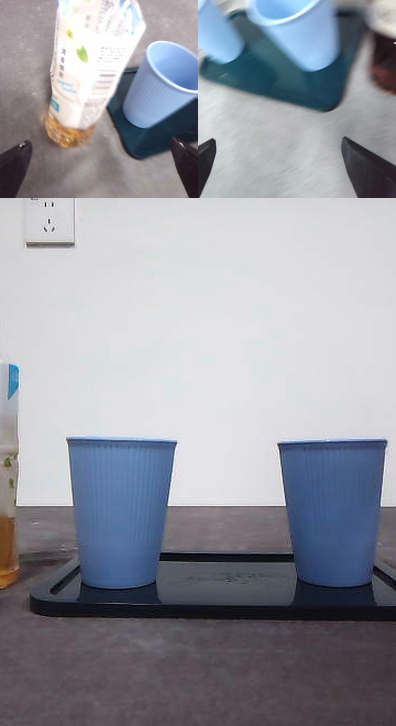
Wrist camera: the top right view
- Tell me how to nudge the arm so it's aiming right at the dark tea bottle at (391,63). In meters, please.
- Shift 0.101 metres to the right and 0.037 metres up.
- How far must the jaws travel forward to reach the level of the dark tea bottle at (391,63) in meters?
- Approx. 0.071 metres.
